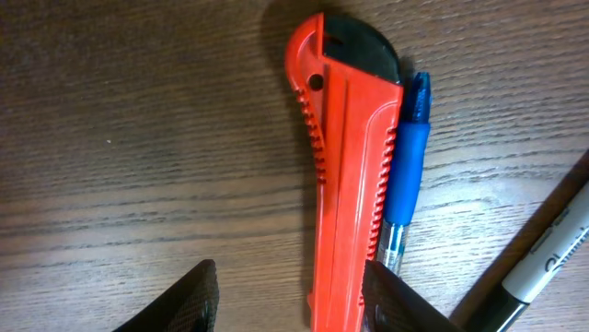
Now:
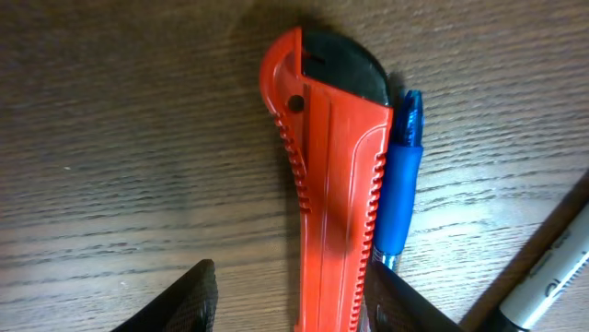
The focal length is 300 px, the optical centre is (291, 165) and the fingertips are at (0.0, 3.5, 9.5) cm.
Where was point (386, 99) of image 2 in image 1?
[397, 77]
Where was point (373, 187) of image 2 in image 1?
[384, 160]
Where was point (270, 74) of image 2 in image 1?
[294, 54]
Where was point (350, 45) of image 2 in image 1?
[365, 29]
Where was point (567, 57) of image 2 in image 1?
[566, 43]
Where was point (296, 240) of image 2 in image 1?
[312, 213]
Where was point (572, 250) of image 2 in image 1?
[571, 226]
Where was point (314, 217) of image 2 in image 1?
[329, 187]
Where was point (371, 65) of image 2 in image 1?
[384, 47]
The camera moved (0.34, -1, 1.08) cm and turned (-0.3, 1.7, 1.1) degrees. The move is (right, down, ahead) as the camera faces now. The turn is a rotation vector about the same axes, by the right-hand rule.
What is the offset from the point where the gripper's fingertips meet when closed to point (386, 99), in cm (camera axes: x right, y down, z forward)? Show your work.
Match in image 1: (397, 77)
Lens distortion: small
Corrected for the turn = (397, 77) rotated by (0.3, -1.7, -1.1) degrees = (386, 74)
Shift in y = 74 − 99 = -25 px
Pixels from centre = 74 − 165 = -91 px
Depth = (focal length × move down − pixels from centre × move ahead) / shift = (300 × (-1) − (-91) × 1.08) / (-25) = (-300 − (-98.28)) / (-25) = -201.72 / (-25) = 8.1 cm
Right of the camera = (x − centre x) × depth / focal length = (386 − 291) × 8.1 / 300 = 2.6 cm
Down from the camera = (y − centre y) × depth / focal length = (99 − 165) × 8.1 / 300 = -1.8 cm
Offset = (right, down, depth) − fingertips = (2.6, -1.8, 8.1) − (0.0, 3.5, 9.5) = (2.6, -5.3, -1.4) cm
Would closing now pinch that exact spot? no
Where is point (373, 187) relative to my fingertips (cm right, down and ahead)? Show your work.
Match in image 1: (384, 160)
Lens distortion: small
Corrected for the turn = (384, 160) rotated by (0.3, -1.7, -1.1) degrees = (374, 157)
Shift in y = 157 − 187 = -30 px
Pixels from centre = 157 − 165 = -8 px
Depth = (focal length × move down − pixels from centre × move ahead) / shift = (300 × (-1) − (-8) × 1.08) / (-30) = (-300 − (-8.64)) / (-30) = -291.36 / (-30) = 9.7 cm
Right of the camera = (x − centre x) × depth / focal length = (373 − 291) × 9.7 / 300 = 2.7 cm
Down from the camera = (y − centre y) × depth / focal length = (187 − 165) × 9.7 / 300 = 0.7 cm
Offset = (right, down, depth) − fingertips = (2.7, 0.7, 9.7) − (0.0, 3.5, 9.5) = (2.7, -2.8, 0.2) cm
Would closing now pinch that exact spot? no
